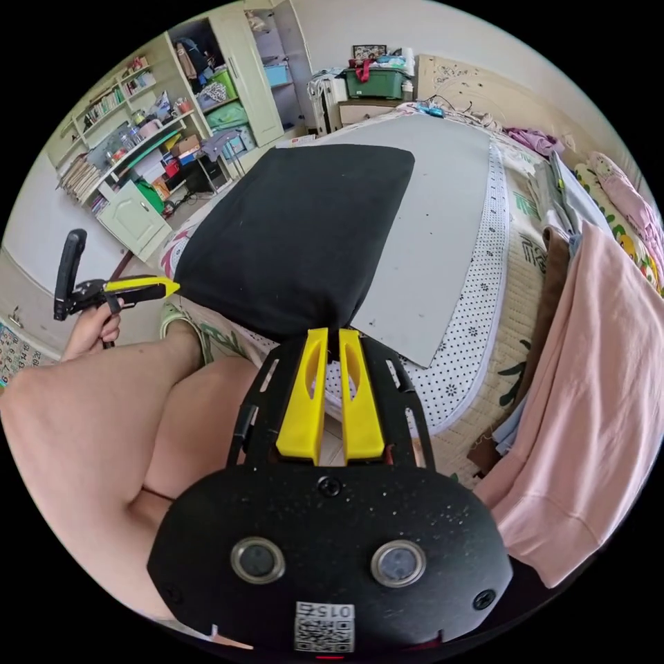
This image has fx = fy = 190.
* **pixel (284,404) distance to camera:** 73 millimeters.
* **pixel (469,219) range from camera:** 205 millimeters.
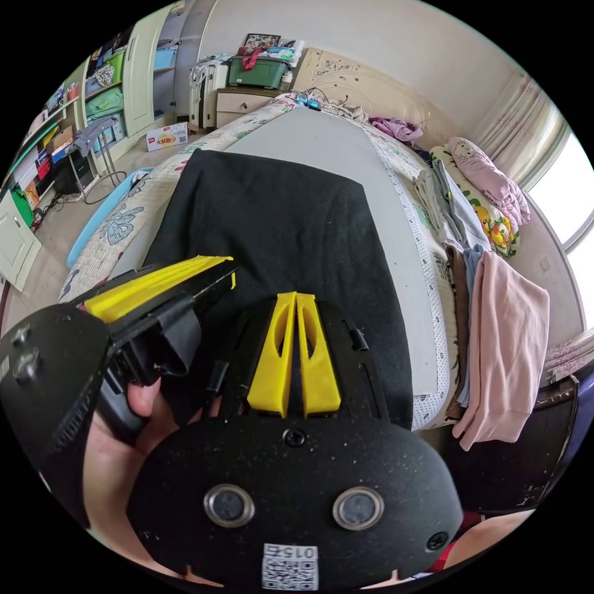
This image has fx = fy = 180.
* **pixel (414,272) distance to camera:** 267 millimeters.
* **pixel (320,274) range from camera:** 180 millimeters.
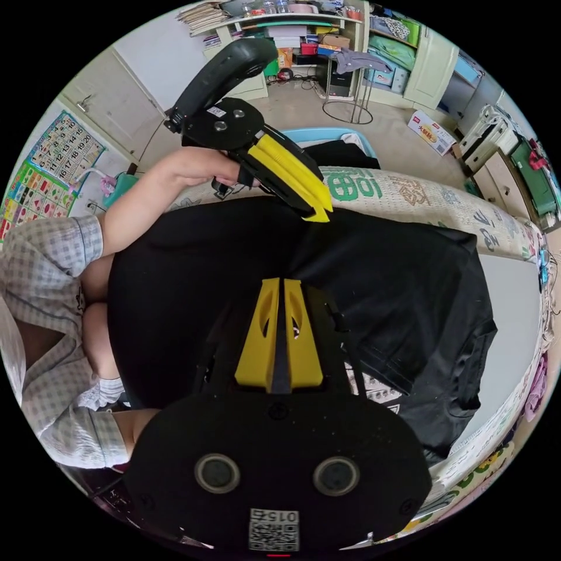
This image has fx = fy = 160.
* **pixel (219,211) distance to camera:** 187 millimeters.
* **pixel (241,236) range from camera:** 179 millimeters.
